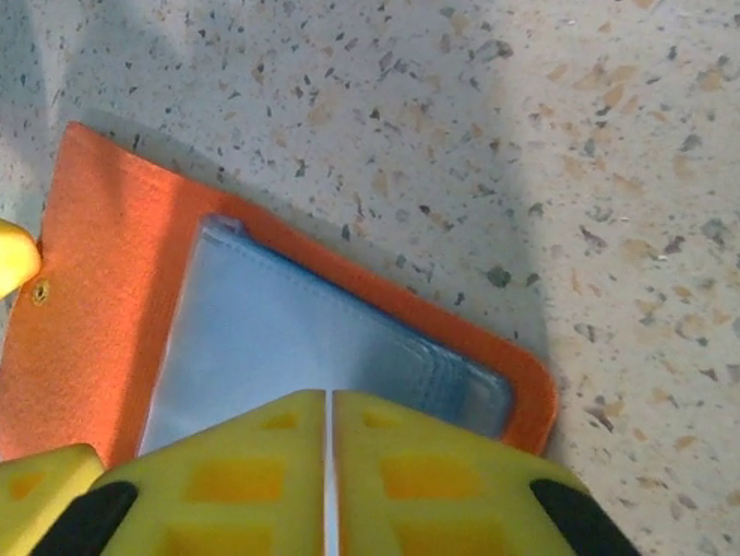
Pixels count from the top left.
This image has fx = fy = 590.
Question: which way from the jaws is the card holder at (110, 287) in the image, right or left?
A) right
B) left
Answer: B) left

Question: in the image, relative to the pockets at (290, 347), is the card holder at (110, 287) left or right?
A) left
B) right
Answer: A) left

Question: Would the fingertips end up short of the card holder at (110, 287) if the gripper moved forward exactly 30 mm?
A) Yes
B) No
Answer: A) Yes

